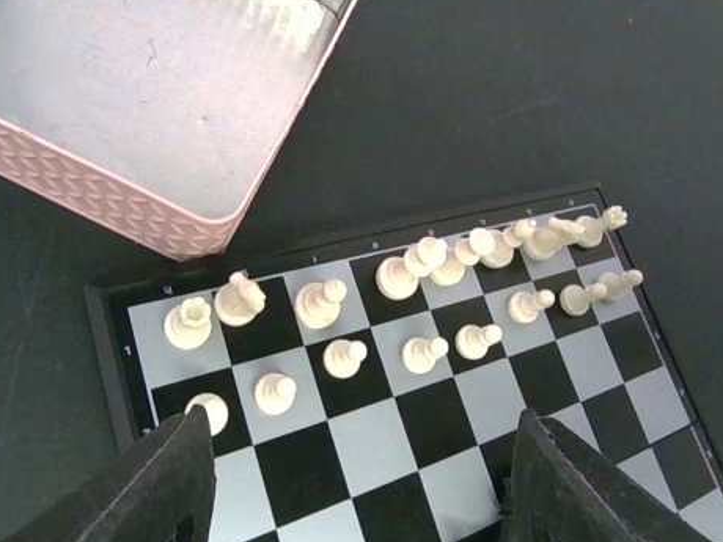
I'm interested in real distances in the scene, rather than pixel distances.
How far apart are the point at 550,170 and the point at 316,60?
15.3 centimetres

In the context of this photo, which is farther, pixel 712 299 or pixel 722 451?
pixel 712 299

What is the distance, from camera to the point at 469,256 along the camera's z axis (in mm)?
271

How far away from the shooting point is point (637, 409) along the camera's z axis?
0.314 m

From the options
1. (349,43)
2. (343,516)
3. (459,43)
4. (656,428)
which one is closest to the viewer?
(343,516)

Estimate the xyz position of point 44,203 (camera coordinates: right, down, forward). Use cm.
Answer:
(-13.3, -2.8, 25.5)

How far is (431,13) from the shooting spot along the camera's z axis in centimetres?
37.4

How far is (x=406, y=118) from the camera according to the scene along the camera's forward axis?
0.340m

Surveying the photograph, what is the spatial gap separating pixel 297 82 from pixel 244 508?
0.203 meters

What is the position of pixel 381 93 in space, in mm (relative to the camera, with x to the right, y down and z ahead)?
(11, -99, 338)

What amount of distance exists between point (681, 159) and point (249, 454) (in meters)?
0.348

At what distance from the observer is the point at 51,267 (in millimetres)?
248

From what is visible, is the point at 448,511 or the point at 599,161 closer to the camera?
the point at 448,511

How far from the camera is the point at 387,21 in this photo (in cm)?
35.8

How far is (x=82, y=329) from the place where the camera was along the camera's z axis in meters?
0.246

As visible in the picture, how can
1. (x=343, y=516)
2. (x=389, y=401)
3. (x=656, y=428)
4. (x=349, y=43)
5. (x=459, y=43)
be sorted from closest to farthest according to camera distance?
1. (x=343, y=516)
2. (x=389, y=401)
3. (x=656, y=428)
4. (x=349, y=43)
5. (x=459, y=43)

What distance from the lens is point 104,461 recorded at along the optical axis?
23.5 cm

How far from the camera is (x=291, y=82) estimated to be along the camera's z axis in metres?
0.314

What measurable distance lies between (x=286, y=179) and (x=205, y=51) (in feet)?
0.254

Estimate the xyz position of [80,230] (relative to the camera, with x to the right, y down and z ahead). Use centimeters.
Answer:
(-11.8, -1.7, 25.7)

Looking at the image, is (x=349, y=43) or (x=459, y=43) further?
(x=459, y=43)

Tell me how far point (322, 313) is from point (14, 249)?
0.415ft

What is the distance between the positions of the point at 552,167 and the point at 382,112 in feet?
0.365
